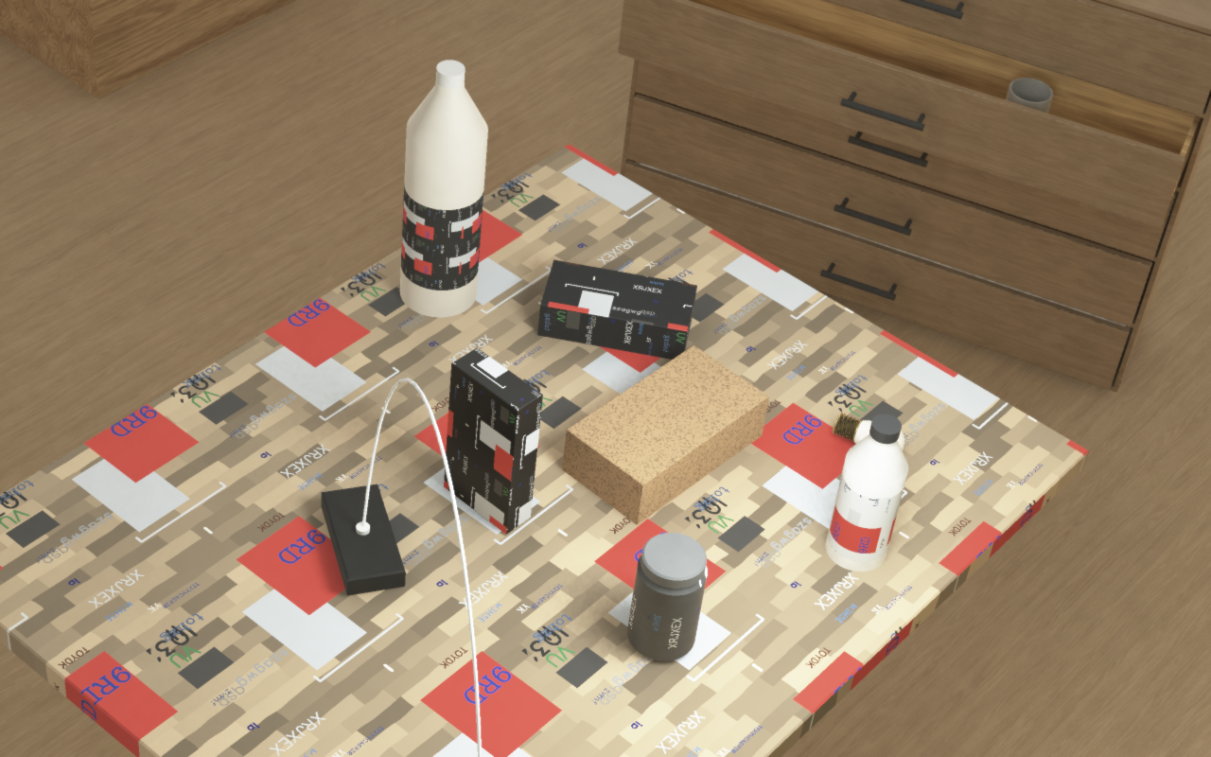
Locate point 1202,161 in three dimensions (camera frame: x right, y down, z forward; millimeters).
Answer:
(1111, -404, 4126)

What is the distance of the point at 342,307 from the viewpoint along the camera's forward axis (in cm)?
252.0

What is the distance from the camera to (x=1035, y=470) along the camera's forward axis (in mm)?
2427

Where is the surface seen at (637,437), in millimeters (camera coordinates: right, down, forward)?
(33, 62, 2319)

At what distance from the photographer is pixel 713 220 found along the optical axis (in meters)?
3.726

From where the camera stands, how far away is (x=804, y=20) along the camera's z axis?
3509 millimetres

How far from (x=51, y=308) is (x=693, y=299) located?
1409 millimetres

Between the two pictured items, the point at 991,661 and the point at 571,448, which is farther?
the point at 991,661

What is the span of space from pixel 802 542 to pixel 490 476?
0.336 metres

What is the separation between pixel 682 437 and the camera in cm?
232.6

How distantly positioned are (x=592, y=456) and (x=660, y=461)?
7.2 cm

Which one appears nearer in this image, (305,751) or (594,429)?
(305,751)

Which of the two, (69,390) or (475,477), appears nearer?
(475,477)

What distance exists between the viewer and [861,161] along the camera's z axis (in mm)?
3533

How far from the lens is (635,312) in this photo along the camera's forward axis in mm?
2489

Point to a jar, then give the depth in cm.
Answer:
(667, 596), 210.6 cm

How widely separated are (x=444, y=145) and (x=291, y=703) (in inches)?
24.80

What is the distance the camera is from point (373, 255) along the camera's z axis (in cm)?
369.9
